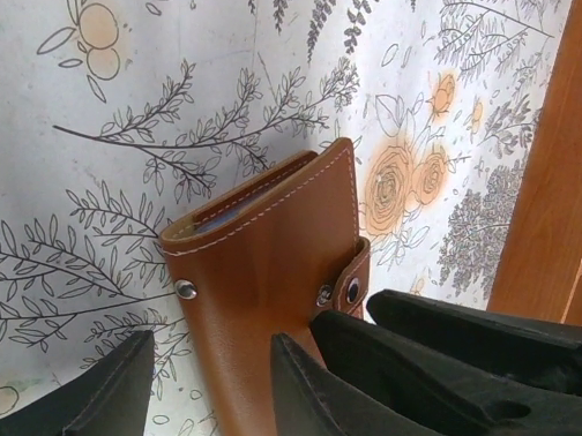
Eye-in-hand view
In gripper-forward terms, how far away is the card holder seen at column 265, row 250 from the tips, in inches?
0.8 inches along the approach axis.
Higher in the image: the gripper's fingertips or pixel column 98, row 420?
In the image, the gripper's fingertips appear higher than pixel column 98, row 420.
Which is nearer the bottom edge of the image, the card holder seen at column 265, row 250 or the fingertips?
The fingertips are closer to the bottom edge than the card holder seen at column 265, row 250.
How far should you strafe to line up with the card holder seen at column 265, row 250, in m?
My estimate is 0.016 meters right.
